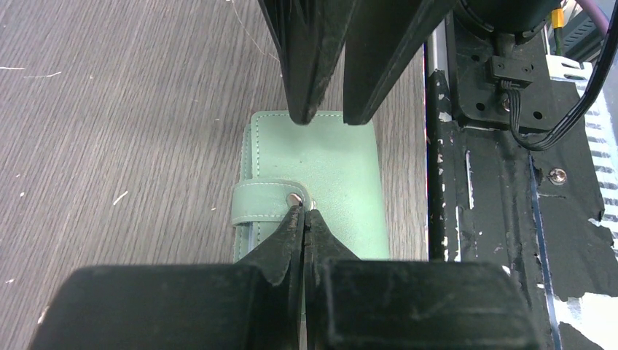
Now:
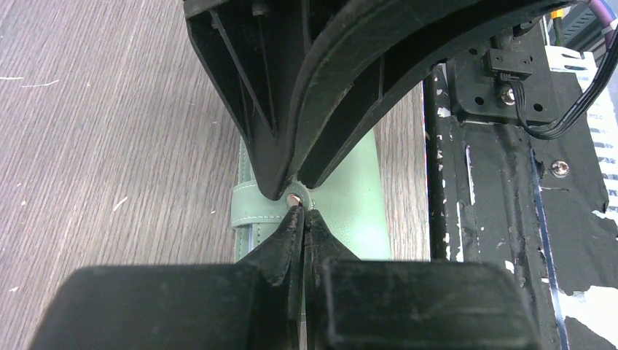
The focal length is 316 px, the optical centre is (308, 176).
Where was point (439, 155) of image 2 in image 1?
[440, 159]
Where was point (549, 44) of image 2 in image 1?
[550, 53]
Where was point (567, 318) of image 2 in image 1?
[561, 323]
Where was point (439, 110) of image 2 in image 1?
[441, 115]
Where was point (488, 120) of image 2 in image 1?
[489, 126]
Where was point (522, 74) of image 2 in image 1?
[523, 82]
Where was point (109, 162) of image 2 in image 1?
[110, 155]
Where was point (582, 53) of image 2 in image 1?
[581, 63]
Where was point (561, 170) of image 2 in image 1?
[559, 177]
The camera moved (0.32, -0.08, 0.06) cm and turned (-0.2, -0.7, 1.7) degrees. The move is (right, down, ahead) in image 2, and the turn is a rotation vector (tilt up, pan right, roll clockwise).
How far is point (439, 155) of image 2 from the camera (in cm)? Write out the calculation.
In image 1: (440, 159)
Lens distortion: small
With the camera's turn undone = (440, 159) rotated by (0.2, 0.7, -1.7) degrees = (444, 154)
Parallax in x = 444 - 439 = 5 px, too small to triangulate
Depth ≈ 19.9 cm
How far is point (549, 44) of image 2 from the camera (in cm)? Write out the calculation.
In image 1: (550, 53)
Lens distortion: small
With the camera's turn undone = (550, 53) rotated by (0.2, 0.7, -1.7) degrees = (553, 43)
Parallax in x = 553 - 549 = 4 px, too small to triangulate
Depth ≈ 23.8 cm
